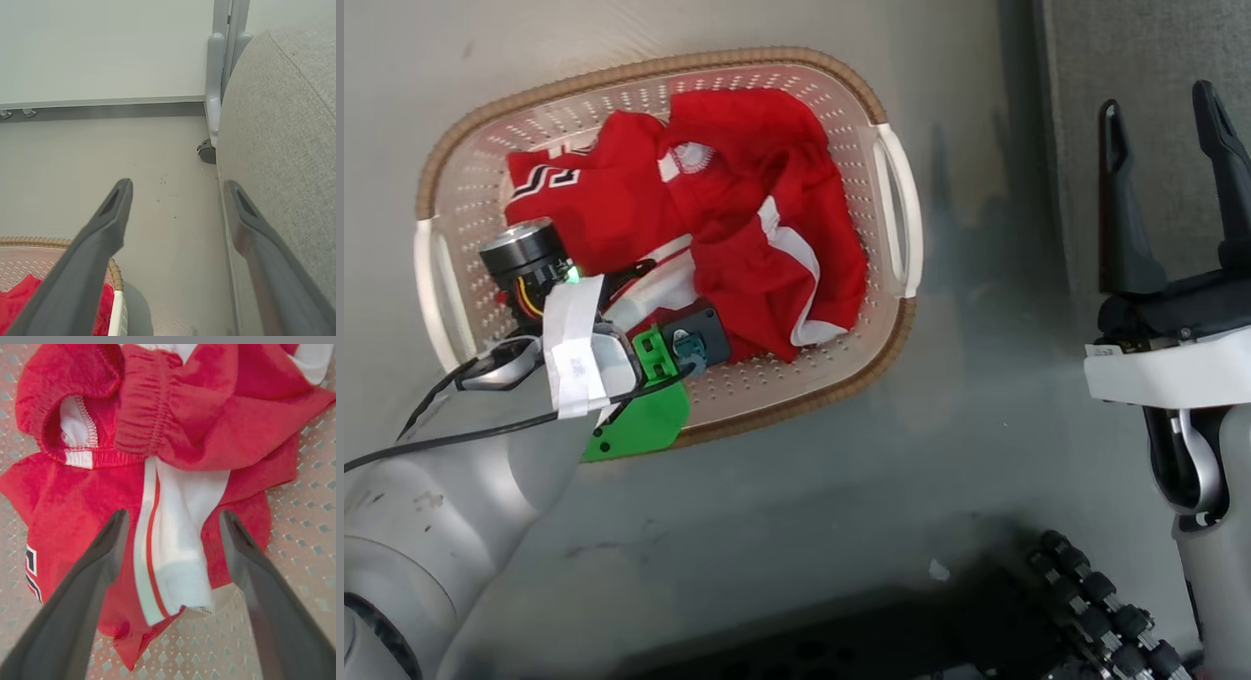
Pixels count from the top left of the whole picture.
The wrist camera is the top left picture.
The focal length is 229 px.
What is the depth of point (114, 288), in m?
0.24
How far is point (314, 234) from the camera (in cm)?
13.2
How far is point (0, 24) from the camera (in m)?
0.52
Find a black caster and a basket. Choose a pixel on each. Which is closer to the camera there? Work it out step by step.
Black caster: at (206, 151), depth ≈ 55.2 cm
Basket: at (10, 243), depth ≈ 29.4 cm
Compare the depths: 29.4 < 55.2
Answer: basket
